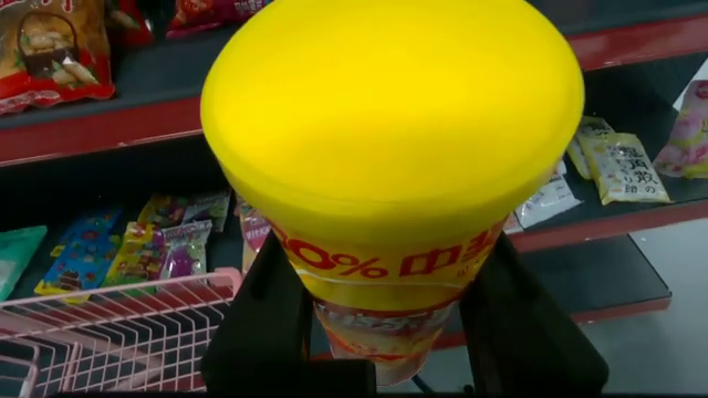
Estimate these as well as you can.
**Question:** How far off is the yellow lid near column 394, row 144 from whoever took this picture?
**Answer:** Relative to the camera, the yellow lid near column 394, row 144 sits at a depth of 0.053 m.

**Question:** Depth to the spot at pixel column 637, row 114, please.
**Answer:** From the look of it, the spot at pixel column 637, row 114 is 0.895 m from the camera.

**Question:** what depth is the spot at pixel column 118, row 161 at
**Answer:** The camera sees the spot at pixel column 118, row 161 at a depth of 0.816 m.

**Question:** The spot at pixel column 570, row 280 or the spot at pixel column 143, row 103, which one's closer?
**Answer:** Between the spot at pixel column 143, row 103 and the spot at pixel column 570, row 280, the lens is nearest to the spot at pixel column 143, row 103.

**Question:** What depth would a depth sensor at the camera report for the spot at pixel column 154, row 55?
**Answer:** Measured from the camera, the spot at pixel column 154, row 55 is 0.489 m away.

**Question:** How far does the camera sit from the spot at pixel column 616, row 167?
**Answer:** The picture puts the spot at pixel column 616, row 167 at a depth of 0.778 m.

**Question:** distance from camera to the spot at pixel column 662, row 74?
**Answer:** The camera depth at the spot at pixel column 662, row 74 is 0.852 m.

